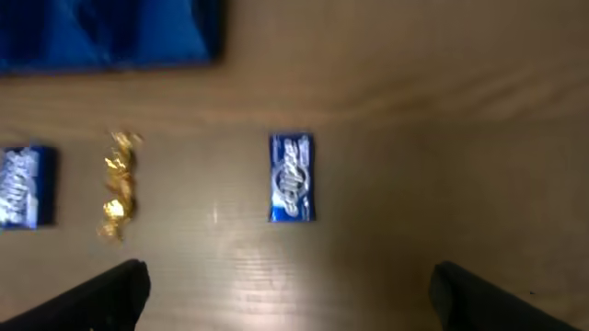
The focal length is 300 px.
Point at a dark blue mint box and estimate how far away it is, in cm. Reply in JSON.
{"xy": [29, 162], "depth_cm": 27.4}
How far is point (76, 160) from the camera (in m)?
0.296
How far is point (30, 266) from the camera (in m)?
0.279
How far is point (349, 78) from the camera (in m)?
0.298
